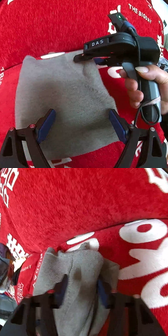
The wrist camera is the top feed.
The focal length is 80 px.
I need to know which is nearer the camera, the grey cloth seen at (62, 97) or the surface at (45, 119). Should be the surface at (45, 119).
depth from camera for the surface at (37, 126) Approximately 6.6 cm.
What depth would a depth sensor at the camera report for the surface at (88, 60)? It's roughly 18.5 cm from the lens.
At what distance from the camera does the surface at (129, 114) appear? Looks like 17.1 cm.
The surface at (75, 144) and the surface at (53, 100): which one is nearer to the camera? The surface at (75, 144), I think.
